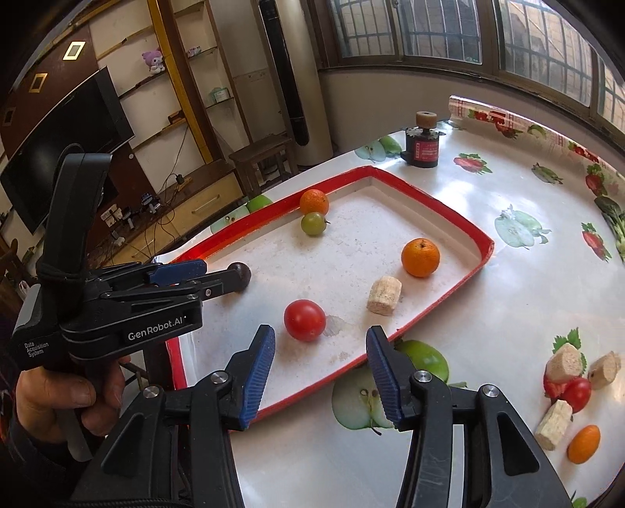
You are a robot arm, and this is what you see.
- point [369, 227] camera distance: 26 cm
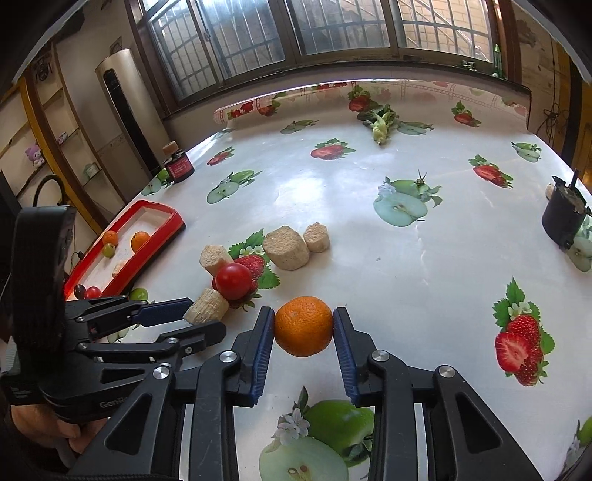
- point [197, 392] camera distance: 6 cm
